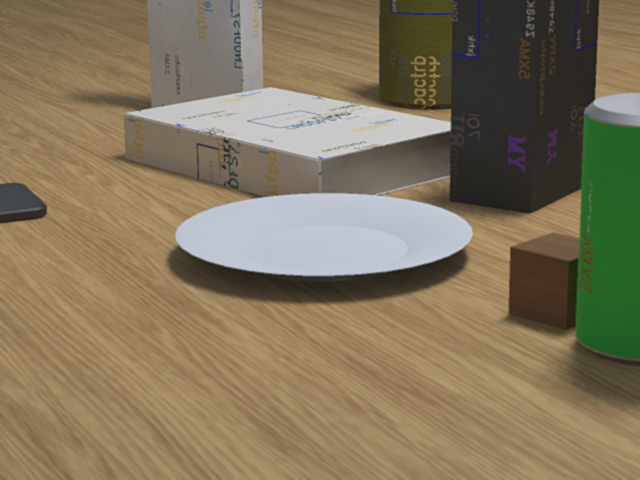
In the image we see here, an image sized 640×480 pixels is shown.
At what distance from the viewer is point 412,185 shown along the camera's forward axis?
41.94 inches

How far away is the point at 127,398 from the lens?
69.5cm

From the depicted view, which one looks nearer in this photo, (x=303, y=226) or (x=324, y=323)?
(x=324, y=323)

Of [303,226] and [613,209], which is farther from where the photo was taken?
[303,226]

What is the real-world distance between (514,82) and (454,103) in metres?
0.048

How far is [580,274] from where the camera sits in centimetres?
74.1

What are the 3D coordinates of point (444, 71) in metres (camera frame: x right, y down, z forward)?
(0.108, -0.146, 1.312)

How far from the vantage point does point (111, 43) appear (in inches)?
67.02

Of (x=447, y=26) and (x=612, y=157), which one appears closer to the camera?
(x=612, y=157)

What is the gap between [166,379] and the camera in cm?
71.7

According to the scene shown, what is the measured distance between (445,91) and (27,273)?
53.9cm

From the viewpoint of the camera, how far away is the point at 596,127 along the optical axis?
0.710 metres

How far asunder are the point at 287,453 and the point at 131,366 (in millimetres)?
129

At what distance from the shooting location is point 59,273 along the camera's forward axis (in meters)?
0.879

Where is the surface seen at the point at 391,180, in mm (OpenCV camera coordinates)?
(50, -41, 1050)

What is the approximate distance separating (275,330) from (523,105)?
28.2 centimetres

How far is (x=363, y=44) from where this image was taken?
1678 millimetres
